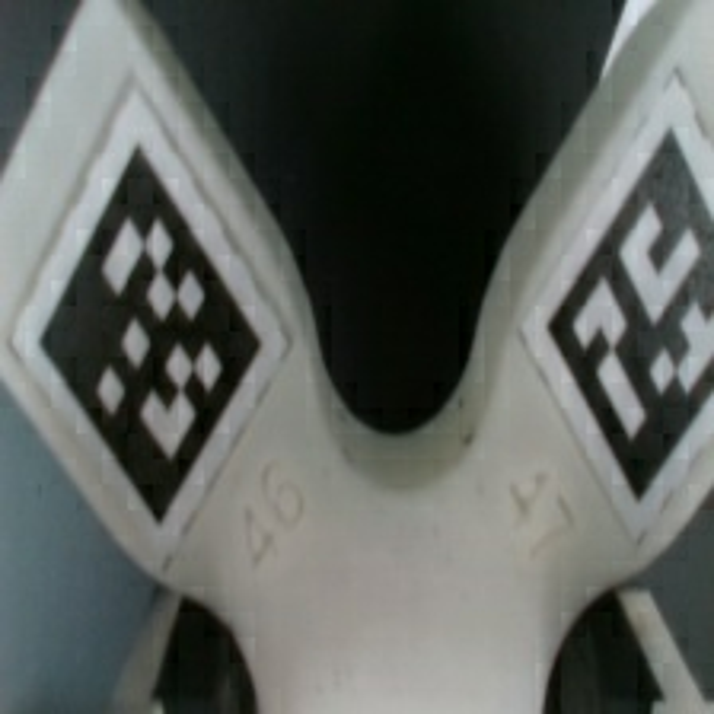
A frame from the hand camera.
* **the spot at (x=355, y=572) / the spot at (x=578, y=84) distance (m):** 0.068
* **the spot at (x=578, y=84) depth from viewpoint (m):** 0.097
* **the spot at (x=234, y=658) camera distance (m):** 0.073
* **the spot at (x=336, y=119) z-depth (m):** 0.097
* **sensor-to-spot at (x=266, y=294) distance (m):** 0.063
